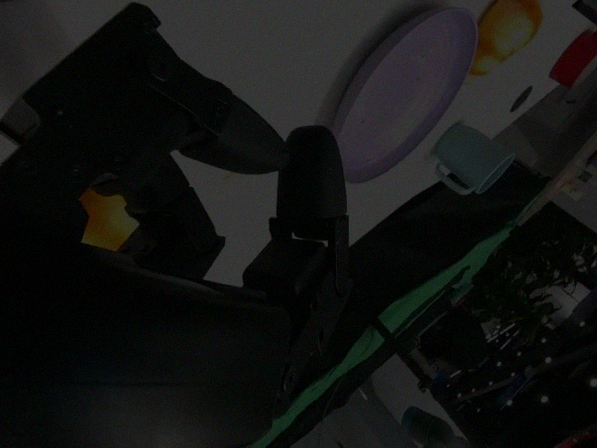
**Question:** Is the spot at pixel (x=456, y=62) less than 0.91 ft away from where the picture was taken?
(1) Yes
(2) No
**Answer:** (2) No

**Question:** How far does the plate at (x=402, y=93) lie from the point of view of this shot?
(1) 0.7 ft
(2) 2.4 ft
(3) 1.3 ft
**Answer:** (3) 1.3 ft

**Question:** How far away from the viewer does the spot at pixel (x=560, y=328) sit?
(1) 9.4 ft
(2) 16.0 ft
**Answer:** (2) 16.0 ft

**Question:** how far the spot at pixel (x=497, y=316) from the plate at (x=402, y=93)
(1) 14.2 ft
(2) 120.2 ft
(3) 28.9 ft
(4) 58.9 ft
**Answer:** (1) 14.2 ft

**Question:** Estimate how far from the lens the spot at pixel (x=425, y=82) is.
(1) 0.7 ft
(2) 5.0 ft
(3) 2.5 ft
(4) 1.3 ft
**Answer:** (4) 1.3 ft

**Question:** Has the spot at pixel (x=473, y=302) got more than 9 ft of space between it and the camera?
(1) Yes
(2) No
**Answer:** (1) Yes

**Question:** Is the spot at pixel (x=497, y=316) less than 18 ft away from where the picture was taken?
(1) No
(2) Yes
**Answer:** (2) Yes

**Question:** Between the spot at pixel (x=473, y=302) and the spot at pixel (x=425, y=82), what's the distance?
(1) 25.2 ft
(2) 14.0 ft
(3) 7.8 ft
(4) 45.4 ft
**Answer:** (2) 14.0 ft

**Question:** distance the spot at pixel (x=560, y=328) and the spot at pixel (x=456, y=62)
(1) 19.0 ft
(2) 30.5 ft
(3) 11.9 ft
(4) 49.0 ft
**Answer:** (1) 19.0 ft

